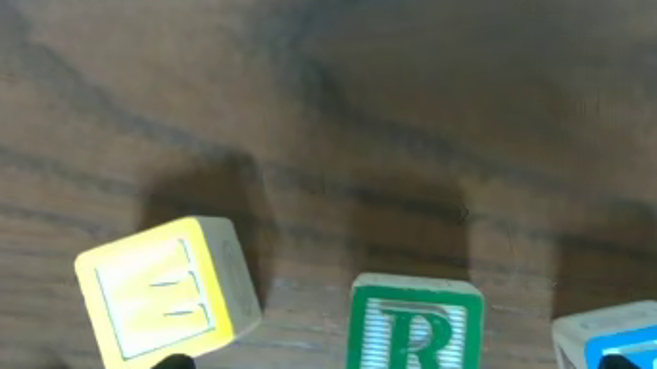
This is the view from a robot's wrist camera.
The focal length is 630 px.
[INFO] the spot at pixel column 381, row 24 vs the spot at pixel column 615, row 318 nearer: the spot at pixel column 615, row 318
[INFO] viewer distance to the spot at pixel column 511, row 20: 17.2 cm
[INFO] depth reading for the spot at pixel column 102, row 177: 18.0 cm
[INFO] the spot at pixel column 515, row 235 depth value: 16.7 cm
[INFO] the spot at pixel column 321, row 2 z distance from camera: 17.7 cm
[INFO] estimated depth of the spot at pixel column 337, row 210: 17.3 cm
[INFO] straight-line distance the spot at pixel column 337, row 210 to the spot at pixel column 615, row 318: 7.7 cm
